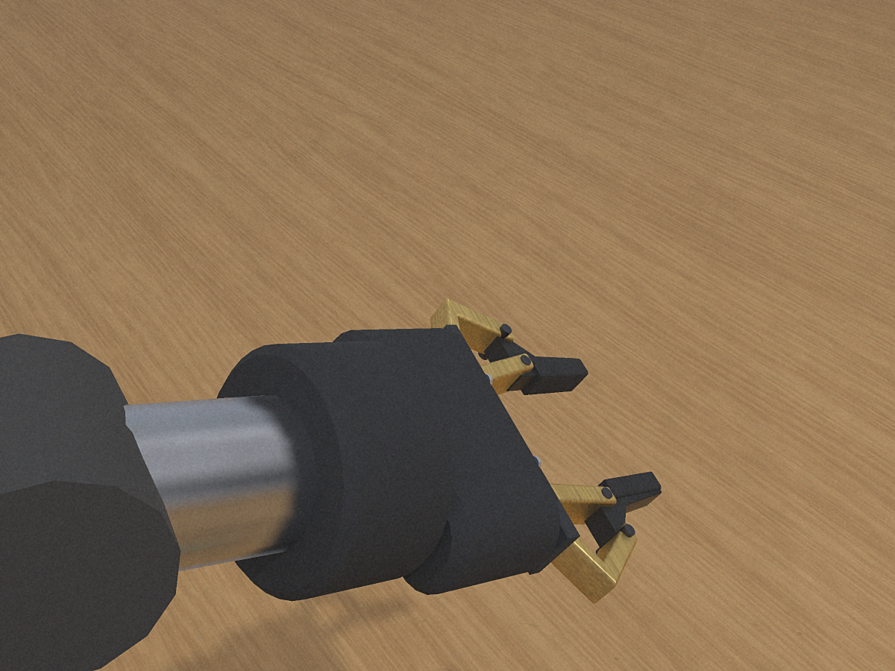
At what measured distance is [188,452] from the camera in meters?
0.28

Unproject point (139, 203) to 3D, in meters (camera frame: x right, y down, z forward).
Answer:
(-0.367, -0.157, 1.353)

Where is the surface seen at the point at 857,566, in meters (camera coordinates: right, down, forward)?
(0.302, 0.171, 0.835)

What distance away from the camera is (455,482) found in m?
0.34

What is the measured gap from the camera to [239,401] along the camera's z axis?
0.31m

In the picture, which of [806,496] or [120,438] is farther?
[806,496]

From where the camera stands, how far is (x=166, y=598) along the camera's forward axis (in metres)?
0.27

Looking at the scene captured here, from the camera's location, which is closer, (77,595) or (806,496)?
(77,595)

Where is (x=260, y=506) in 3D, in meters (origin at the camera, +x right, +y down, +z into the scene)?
(-0.049, 0.045, 0.296)

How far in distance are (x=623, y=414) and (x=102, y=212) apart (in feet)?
2.25

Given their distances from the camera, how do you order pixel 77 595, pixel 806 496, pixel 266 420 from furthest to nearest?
1. pixel 806 496
2. pixel 266 420
3. pixel 77 595

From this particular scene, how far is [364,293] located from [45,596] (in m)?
0.93

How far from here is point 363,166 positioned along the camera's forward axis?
1447 mm

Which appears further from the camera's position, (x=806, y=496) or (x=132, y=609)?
(x=806, y=496)

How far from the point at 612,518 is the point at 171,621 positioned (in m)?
0.49

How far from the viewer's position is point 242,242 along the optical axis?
1.27 meters

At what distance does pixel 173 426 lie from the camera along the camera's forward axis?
28.7 cm

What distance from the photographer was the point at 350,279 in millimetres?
1199

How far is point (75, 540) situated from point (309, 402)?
80 millimetres

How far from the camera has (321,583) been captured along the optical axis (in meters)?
0.31

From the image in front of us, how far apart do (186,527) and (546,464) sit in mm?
673

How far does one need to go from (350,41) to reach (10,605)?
1.72m

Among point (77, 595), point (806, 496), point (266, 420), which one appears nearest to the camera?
point (77, 595)
